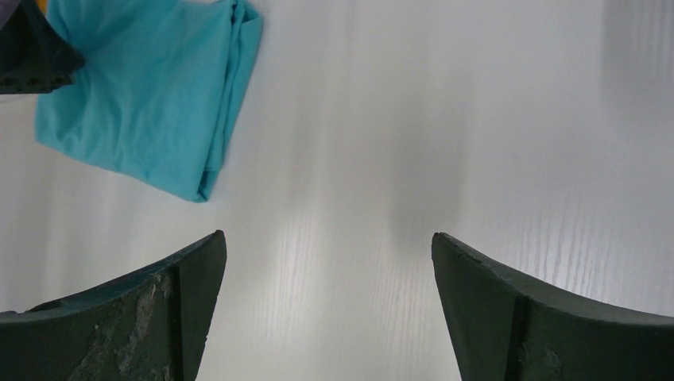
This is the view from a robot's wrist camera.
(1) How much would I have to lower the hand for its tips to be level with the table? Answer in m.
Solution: 0.162
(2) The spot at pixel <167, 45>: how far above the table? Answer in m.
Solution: 0.029
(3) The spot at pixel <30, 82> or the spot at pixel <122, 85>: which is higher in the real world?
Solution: spot at pixel <30, 82>
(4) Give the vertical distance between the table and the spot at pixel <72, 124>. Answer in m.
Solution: 0.056
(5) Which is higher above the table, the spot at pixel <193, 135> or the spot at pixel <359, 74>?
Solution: spot at pixel <193, 135>
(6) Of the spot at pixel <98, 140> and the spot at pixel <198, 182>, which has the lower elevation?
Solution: spot at pixel <198, 182>
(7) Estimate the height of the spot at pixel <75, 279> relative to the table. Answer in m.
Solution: 0.000
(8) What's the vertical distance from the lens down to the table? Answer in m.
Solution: 0.300
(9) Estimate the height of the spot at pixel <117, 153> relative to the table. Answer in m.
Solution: 0.036
